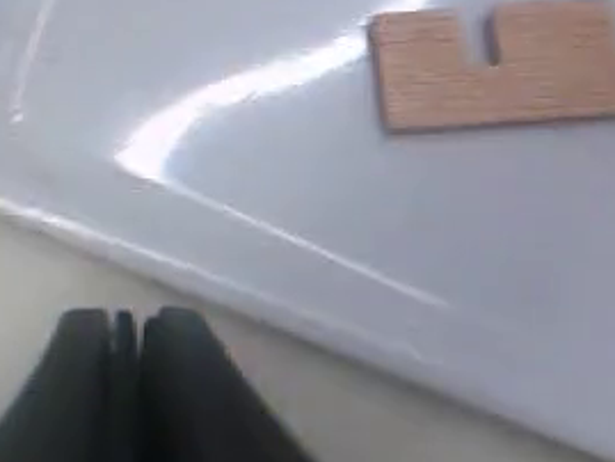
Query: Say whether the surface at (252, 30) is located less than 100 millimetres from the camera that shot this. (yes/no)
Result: no
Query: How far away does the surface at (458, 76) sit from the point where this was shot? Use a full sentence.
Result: From the lens, the surface at (458, 76) is about 253 millimetres away.
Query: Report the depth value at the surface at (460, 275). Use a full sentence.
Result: The distance from the camera to the surface at (460, 275) is 252 millimetres.
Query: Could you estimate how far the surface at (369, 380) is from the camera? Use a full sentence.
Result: The surface at (369, 380) is at a depth of 249 millimetres.
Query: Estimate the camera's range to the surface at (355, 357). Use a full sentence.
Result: Measured from the camera, the surface at (355, 357) is 245 millimetres away.
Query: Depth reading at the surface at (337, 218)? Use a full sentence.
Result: The estimated depth of the surface at (337, 218) from the camera is 249 millimetres.
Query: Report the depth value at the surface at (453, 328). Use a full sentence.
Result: From the lens, the surface at (453, 328) is about 250 millimetres away.
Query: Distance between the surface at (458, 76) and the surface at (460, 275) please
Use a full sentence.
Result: The distance from the surface at (458, 76) to the surface at (460, 275) is 43 millimetres.
